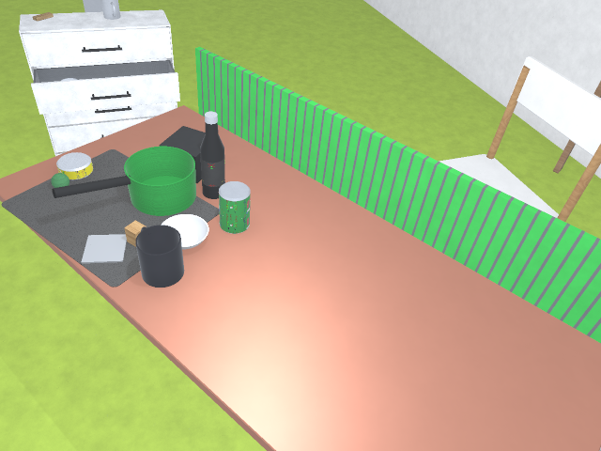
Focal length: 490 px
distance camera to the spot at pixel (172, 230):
103.6cm
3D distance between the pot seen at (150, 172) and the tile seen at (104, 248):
27.8cm
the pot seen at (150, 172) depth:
129.3cm
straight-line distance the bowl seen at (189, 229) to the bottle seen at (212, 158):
18.3cm
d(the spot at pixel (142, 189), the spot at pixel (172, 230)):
18.0cm
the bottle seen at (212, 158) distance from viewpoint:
118.6cm
